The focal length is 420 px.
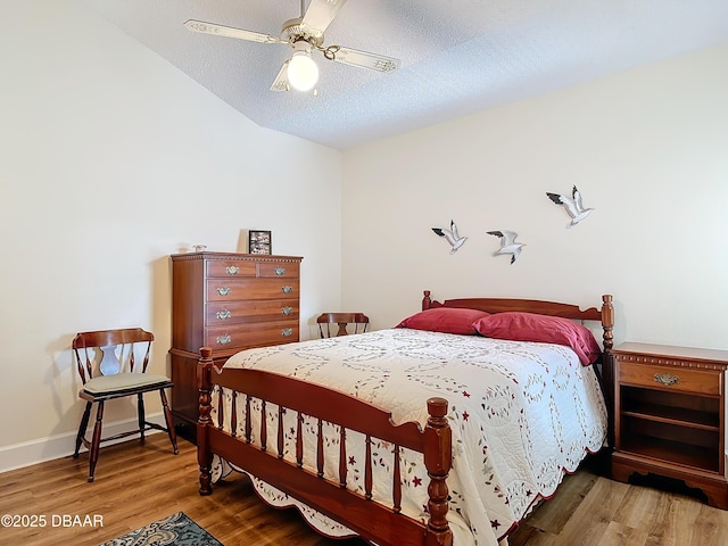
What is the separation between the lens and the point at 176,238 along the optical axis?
11.6 feet

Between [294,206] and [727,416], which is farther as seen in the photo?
[294,206]

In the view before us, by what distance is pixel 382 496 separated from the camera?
1.59 meters

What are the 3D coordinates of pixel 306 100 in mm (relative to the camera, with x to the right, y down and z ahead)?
(-492, -1475, 3615)

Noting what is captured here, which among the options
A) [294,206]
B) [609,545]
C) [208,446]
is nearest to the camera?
[609,545]

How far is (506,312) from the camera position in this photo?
3.43 metres

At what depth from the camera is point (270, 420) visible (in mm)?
2084

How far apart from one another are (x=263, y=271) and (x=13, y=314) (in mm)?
1677

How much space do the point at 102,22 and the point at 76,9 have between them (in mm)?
165

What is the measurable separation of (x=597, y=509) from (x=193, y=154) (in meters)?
3.81

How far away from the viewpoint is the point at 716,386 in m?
2.28

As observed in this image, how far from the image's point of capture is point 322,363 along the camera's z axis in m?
2.10

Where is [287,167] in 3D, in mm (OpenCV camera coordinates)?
(-800, -1097, 4402)

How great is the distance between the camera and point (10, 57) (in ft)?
9.05

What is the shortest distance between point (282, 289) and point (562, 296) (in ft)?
7.53

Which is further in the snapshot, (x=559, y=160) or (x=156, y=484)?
(x=559, y=160)

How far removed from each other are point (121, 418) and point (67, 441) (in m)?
0.36

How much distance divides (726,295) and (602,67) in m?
1.71

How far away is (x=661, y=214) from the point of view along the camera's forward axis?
2.85 meters

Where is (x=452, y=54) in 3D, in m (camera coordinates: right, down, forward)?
(0.60, -1.48, 2.86)

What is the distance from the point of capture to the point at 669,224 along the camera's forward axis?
281 centimetres

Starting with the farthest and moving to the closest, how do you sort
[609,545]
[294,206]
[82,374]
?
1. [294,206]
2. [82,374]
3. [609,545]

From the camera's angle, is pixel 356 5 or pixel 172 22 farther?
pixel 172 22
